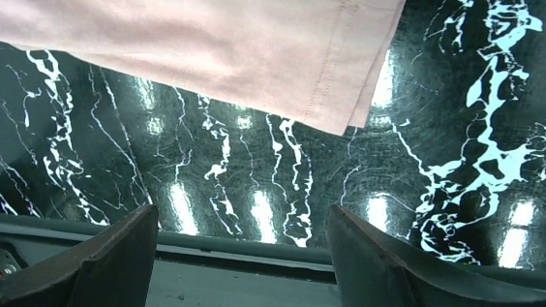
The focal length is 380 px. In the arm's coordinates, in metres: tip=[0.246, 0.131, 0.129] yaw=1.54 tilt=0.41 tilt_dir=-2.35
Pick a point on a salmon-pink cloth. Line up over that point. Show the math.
Salmon-pink cloth: at (273, 20)
Spot straight below the gripper: (298, 96)
Offset right in the picture ≈ -0.017 m
Offset up in the picture ≈ 0.045 m
Picture right, in the arm's axes = (cos(yaw), sin(yaw)) = (cos(1.54), sin(1.54)) = (0.031, 1.000)
Picture up, in the arm's axes = (-sin(yaw), cos(yaw)) = (-1.000, 0.031)
Move = offset right × picture right + offset up × picture up = -0.017 × (0.031, 1.000) + 0.045 × (-1.000, 0.031) = (-0.046, -0.016) m
New position = tip + move = (0.246, 0.131) + (-0.046, -0.016) = (0.200, 0.115) m
Length of the move = √((-0.046)² + (-0.016)²) = 0.049 m
Lined up already (within 0.02 m)? 0.049 ≥ 0.02, so no
